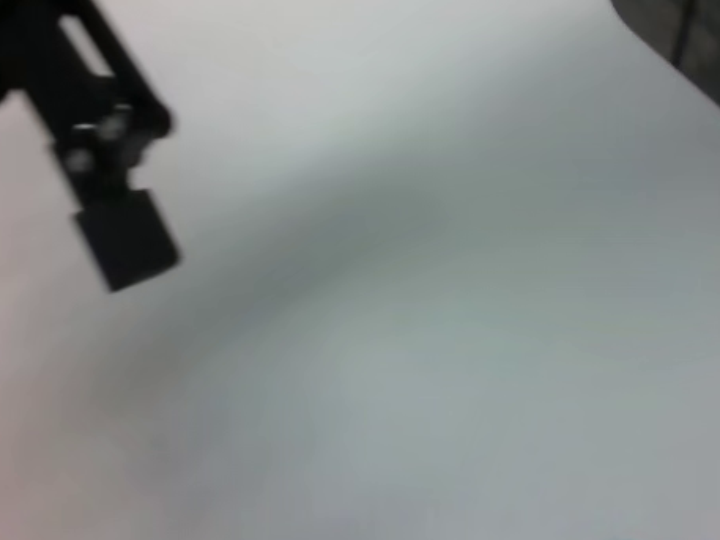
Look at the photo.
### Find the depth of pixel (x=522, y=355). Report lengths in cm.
It's 31.9 centimeters away.

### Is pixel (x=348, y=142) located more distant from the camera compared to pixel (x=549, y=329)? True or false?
true

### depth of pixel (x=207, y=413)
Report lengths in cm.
Depth: 33.3 centimeters.

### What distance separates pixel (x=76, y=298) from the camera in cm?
I'd say 36.7 centimeters.

